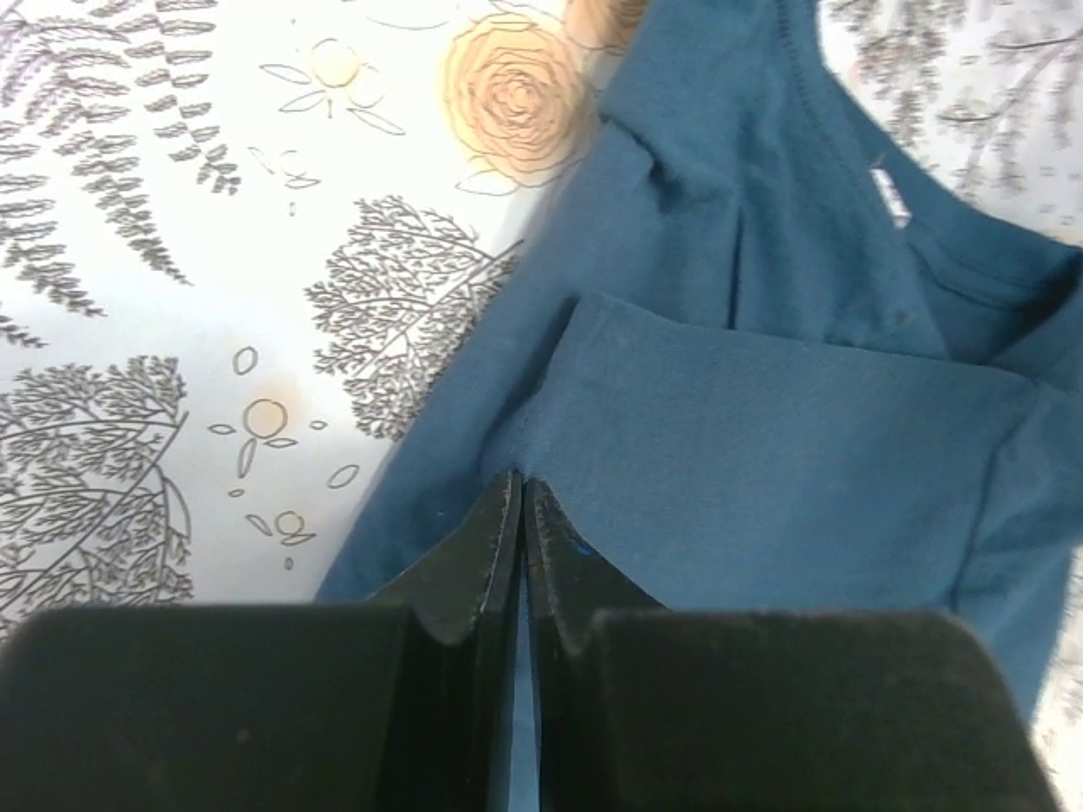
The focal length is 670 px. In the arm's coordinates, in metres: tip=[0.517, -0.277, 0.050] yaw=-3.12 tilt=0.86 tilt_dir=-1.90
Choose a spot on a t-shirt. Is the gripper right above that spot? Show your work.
T-shirt: pixel (784, 373)
Where the gripper would land: (487, 473)
Offset right in the picture: about 0.082 m
Offset up in the picture: about 0.026 m
Picture right, in the arm's axes = (cos(yaw), sin(yaw)) = (cos(-3.12), sin(-3.12)) = (-1.000, -0.022)
Picture up, in the arm's axes = (-sin(yaw), cos(yaw)) = (0.022, -1.000)
Move = offset right * picture right + offset up * picture up = 0.082 * (-1.000, -0.022) + 0.026 * (0.022, -1.000) = (-0.081, -0.028) m
Target = tip + move = (0.517, -0.277) + (-0.081, -0.028) = (0.436, -0.305) m
Distance to move = sqrt((-0.081)^2 + (-0.028)^2) = 0.086 m
Lined up (within 0.02 m)? 0.086 >= 0.02, so no
